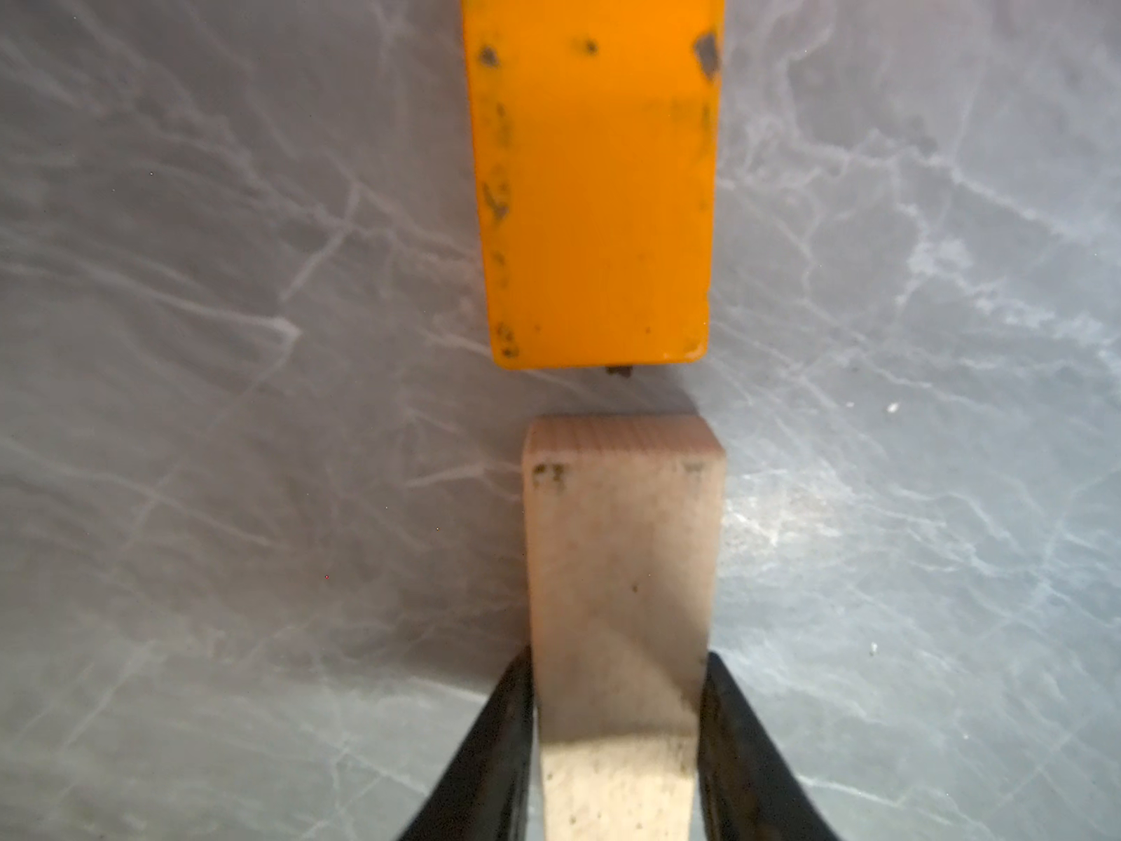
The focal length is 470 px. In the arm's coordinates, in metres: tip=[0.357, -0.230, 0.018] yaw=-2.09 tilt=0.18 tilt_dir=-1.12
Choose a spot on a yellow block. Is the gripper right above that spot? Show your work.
Yellow block: at (593, 77)
Going straight down, the gripper lands at: (618, 680)
Offset right in the picture ≈ -0.005 m
Offset up in the picture ≈ 0.095 m
Picture right, in the arm's axes = (cos(yaw), sin(yaw)) = (cos(-2.09), sin(-2.09)) = (-0.496, -0.868)
Picture up, in the arm's axes = (-sin(yaw), cos(yaw)) = (0.868, -0.496)
Move = offset right × picture right + offset up × picture up = -0.005 × (-0.496, -0.868) + 0.095 × (0.868, -0.496) = (0.085, -0.043) m
New position = tip + move = (0.357, -0.230) + (0.085, -0.043) = (0.442, -0.273) m
Length of the move = √(0.085² + (-0.043)²) = 0.095 m
Lined up (within 0.02 m)? 0.095 ≥ 0.02, so no
